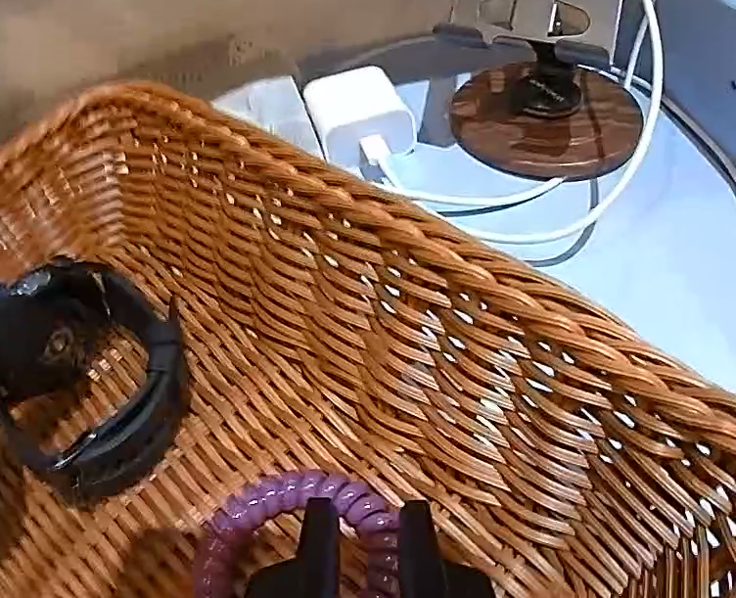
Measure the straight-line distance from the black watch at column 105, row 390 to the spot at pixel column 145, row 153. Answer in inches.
roughly 3.7 in
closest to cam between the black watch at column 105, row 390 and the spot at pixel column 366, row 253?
the spot at pixel column 366, row 253
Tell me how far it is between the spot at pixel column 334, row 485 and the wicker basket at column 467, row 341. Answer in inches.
roughly 2.0 in
